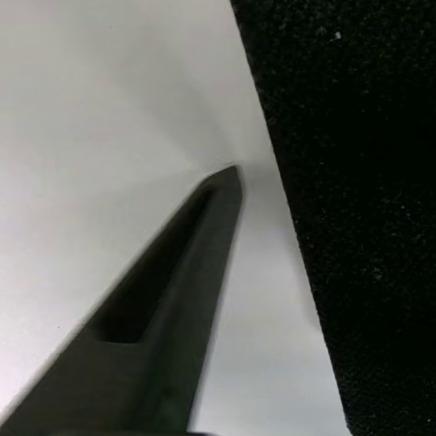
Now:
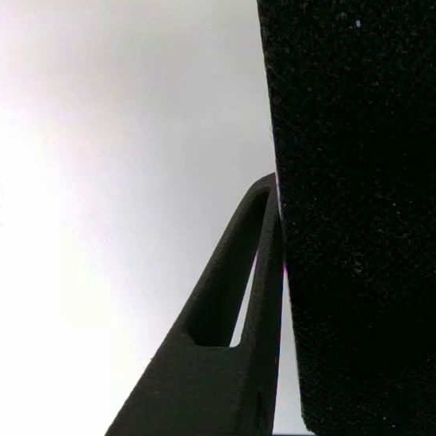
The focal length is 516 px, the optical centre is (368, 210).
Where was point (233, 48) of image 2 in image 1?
[42, 7]
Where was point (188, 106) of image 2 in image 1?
out of view
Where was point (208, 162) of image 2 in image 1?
[51, 174]
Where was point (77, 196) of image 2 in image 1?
out of view
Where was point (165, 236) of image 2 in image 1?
[20, 270]
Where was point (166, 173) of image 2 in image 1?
out of view
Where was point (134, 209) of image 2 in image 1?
out of view
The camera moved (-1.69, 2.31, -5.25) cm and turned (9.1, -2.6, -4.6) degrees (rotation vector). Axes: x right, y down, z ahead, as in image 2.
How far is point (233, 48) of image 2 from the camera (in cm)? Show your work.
In image 1: (42, 7)
Lens distortion: small
Corrected for the turn = (42, 7) rotated by (-9.1, 2.6, 4.6) degrees = (102, 78)
Shift in x = 102 - 233 = -131 px
Pixels from centre = 102 - 368 = -266 px
Depth = (focal length * move right - pixels from centre * move ahead) / shift = (516 * (-1.69) - (-266) * (-5.25)) / (-131) = (-872.04 - 1396.5) / (-131) = -2268.54 / (-131) = 17.3 cm
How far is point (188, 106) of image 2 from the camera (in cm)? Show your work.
In image 1: out of view, so can't triangulate
Depth by eye: about 18.0 cm
